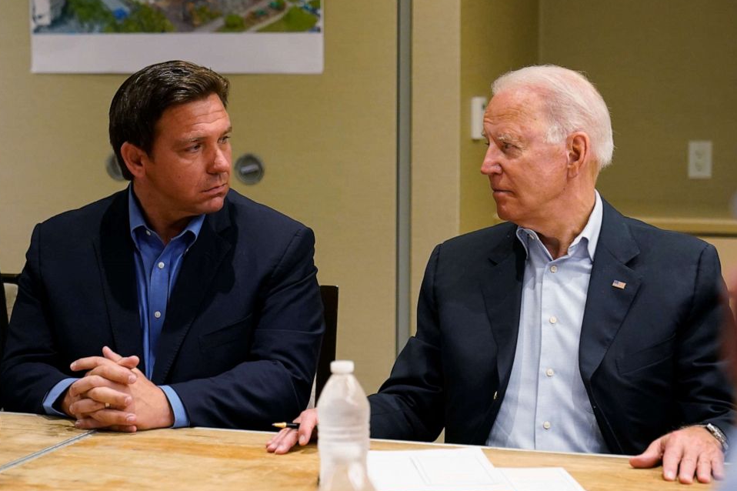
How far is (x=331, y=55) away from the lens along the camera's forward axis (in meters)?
3.15

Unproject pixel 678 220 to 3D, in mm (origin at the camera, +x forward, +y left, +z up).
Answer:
(3488, -1101, 89)

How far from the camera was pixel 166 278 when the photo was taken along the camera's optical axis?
214cm

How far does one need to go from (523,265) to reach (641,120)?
202 cm

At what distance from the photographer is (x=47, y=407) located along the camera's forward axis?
1.88 metres

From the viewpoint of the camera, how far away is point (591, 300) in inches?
74.0

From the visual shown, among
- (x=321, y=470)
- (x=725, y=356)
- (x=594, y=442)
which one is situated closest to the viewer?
(x=725, y=356)

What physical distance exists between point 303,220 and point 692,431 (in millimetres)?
1852

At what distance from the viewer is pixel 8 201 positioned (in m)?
3.37

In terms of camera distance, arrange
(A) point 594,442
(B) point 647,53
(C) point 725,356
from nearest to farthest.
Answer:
(C) point 725,356, (A) point 594,442, (B) point 647,53

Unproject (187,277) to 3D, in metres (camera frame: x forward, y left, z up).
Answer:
(2.11, 0.39, -0.07)

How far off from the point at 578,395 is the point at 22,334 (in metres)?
1.17

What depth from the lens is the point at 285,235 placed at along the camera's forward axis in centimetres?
222

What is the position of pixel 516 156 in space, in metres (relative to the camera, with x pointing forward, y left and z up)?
(2.00, -0.30, 0.18)

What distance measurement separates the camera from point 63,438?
1718 mm

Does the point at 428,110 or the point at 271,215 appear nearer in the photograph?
the point at 271,215

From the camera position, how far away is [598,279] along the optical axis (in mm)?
1893

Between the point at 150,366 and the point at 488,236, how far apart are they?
30.8 inches

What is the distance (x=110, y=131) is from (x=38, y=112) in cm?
119

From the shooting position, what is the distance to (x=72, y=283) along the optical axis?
2155 millimetres

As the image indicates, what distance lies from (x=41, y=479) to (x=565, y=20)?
117 inches

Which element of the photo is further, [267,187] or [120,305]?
[267,187]

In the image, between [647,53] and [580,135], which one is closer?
[580,135]
